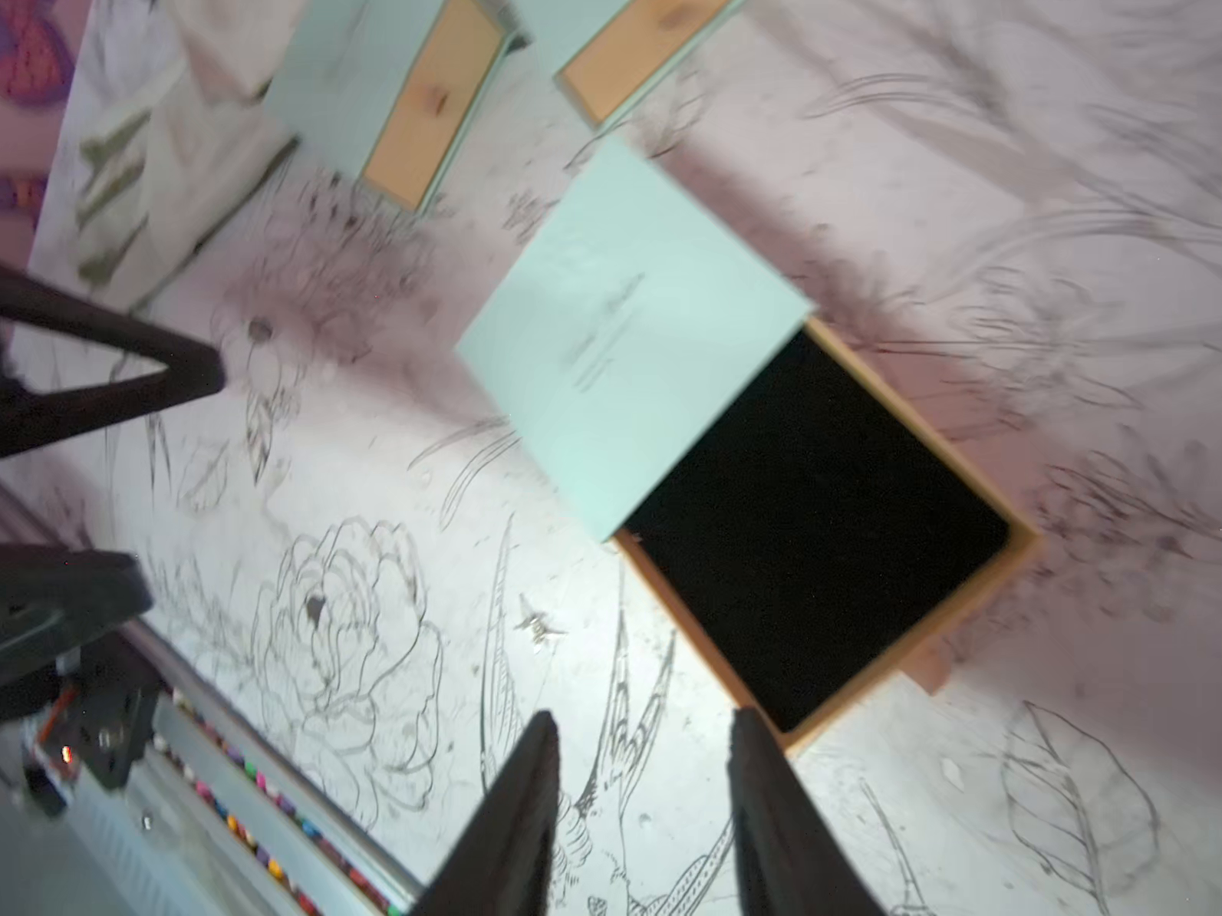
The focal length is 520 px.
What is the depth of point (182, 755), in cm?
29.8
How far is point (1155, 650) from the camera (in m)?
0.138
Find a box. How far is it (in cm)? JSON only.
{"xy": [383, 80], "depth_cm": 21.9}
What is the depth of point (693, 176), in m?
0.200
